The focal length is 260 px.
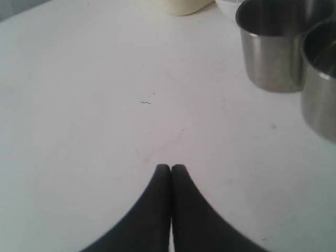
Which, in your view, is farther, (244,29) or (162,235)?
(244,29)

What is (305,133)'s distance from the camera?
218 mm

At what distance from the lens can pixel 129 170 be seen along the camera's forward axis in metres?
0.252

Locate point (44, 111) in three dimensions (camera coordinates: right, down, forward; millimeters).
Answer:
(-170, -4, 361)

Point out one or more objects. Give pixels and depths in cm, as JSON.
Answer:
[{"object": "steel mugs", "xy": [270, 47], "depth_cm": 21.7}]

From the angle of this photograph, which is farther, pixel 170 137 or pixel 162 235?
pixel 170 137

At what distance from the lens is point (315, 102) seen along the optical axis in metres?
0.195

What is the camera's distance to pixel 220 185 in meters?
0.212

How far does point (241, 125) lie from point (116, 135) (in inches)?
5.31

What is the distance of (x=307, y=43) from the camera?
206 millimetres

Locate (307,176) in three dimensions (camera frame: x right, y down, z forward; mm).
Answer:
(105, 46, 196)

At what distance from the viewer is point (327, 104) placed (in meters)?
0.184

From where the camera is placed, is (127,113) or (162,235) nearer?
(162,235)

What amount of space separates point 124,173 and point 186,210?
0.181 m

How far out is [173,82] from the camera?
0.313 meters

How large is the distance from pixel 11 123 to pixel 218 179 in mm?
306

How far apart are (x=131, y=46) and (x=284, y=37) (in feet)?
0.796

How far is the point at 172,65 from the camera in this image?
333mm
